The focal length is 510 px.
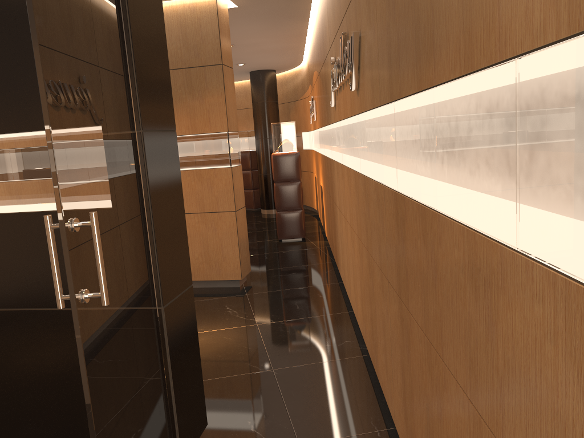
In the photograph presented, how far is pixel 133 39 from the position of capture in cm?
235

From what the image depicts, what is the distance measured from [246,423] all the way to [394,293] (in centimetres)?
134

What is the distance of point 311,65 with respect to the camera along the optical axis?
9.06 metres

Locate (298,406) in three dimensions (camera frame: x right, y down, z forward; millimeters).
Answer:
(43, 1222, 3299)

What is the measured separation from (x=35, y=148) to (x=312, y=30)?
6.17 metres

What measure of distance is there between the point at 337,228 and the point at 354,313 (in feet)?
4.00

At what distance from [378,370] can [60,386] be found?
75.4 inches

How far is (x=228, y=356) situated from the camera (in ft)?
13.6

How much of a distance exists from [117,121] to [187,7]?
3989 millimetres

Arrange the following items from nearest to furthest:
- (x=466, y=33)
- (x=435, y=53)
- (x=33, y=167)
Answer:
(x=466, y=33)
(x=435, y=53)
(x=33, y=167)

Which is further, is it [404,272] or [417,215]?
[404,272]

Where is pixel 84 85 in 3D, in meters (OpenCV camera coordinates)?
(-0.75, -0.48, 1.83)

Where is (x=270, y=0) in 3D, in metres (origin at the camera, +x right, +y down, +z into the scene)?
(-0.25, -2.52, 5.85)

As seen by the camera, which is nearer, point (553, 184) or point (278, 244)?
point (553, 184)

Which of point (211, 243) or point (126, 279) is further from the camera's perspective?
point (211, 243)

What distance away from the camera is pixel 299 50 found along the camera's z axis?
366 inches

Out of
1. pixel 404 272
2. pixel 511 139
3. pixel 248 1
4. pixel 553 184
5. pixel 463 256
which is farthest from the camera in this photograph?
pixel 248 1

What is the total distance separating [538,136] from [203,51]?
5.22 m

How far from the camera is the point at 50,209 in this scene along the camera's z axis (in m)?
2.56

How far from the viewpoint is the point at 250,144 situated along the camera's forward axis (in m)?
12.6

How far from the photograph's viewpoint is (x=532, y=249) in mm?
1017

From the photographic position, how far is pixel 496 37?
1106 mm

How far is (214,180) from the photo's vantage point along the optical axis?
5.89 metres
